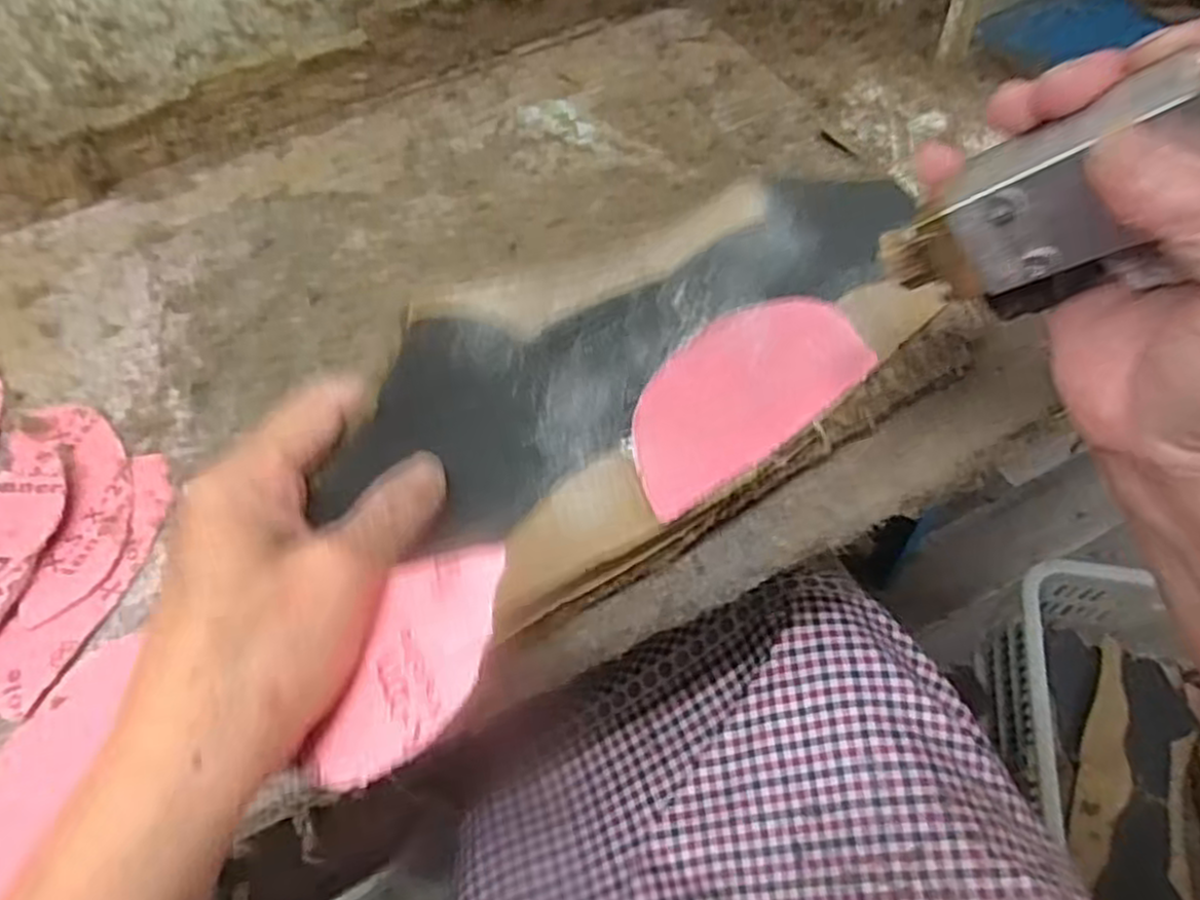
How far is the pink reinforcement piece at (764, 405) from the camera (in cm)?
33.6
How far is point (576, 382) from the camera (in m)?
0.311
